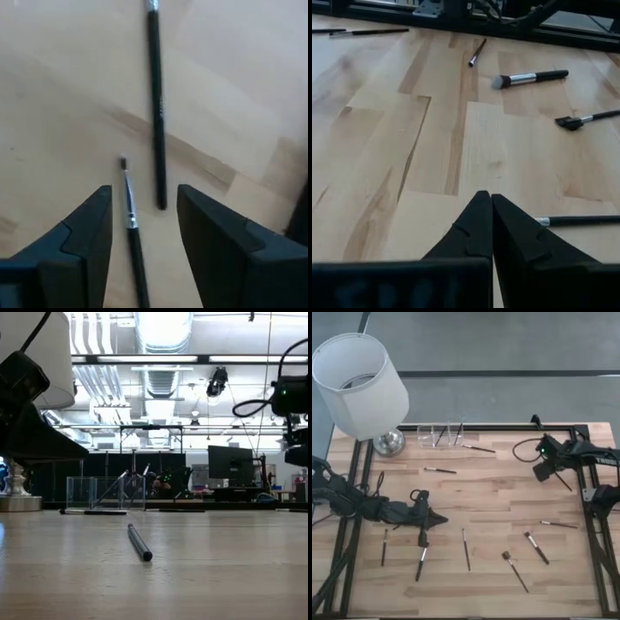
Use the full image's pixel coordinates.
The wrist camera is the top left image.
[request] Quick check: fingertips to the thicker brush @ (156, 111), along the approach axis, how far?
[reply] about 5.3cm
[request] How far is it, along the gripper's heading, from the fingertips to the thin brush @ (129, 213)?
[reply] about 3.2cm
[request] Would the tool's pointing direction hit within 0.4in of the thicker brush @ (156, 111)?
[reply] no
